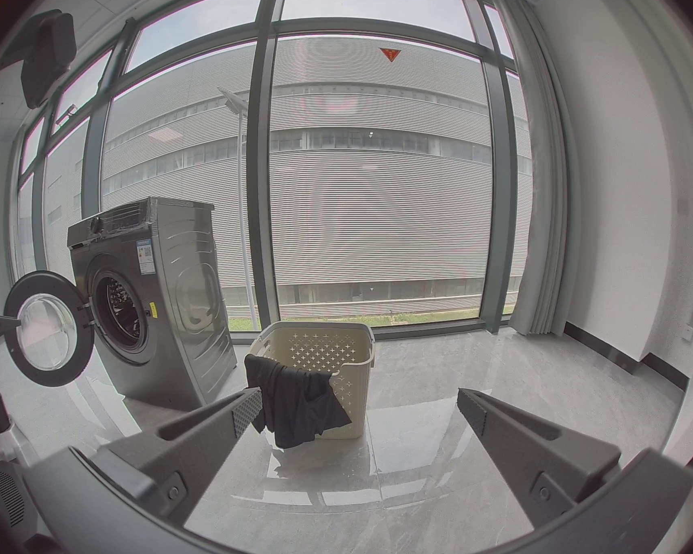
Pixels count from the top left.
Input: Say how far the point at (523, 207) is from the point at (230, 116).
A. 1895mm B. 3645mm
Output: A
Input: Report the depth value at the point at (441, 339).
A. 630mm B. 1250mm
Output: B
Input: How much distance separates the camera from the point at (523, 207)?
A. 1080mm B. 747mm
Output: A
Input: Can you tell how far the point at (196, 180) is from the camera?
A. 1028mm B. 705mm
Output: A
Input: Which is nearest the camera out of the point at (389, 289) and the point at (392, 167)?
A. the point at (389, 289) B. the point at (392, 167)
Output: B
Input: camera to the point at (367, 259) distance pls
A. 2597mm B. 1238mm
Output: B
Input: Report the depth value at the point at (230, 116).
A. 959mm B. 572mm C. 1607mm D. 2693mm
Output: A
